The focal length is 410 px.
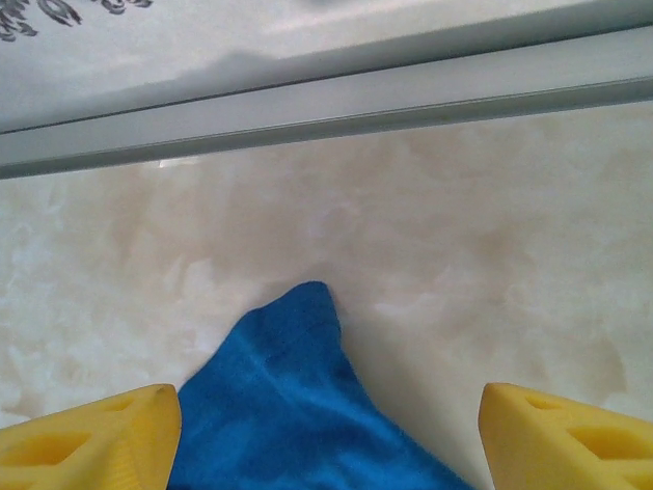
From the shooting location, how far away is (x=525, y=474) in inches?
2.91

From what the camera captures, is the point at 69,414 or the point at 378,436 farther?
the point at 378,436

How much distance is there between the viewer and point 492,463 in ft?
0.29

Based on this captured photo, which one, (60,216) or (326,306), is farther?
(60,216)

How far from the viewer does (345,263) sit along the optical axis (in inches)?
5.84

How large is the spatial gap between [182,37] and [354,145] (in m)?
0.09

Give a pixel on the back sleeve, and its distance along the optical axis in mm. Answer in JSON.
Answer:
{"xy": [296, 412], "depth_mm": 135}

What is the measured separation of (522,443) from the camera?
75 millimetres

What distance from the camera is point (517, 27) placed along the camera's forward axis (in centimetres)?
15.2

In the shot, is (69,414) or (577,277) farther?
(577,277)

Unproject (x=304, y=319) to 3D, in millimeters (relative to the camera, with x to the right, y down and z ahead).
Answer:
(-7, 26, 140)

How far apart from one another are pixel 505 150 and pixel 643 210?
0.04 meters

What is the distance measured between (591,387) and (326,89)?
14.2 cm

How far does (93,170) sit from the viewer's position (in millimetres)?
197

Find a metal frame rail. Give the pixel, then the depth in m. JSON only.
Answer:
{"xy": [327, 96], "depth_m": 0.170}

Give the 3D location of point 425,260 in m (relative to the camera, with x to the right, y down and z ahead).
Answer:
(0.034, 0.005, 0.140)

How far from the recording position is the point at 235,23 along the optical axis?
0.16 m

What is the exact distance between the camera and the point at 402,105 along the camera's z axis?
6.21 inches

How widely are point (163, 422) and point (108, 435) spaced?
19 millimetres
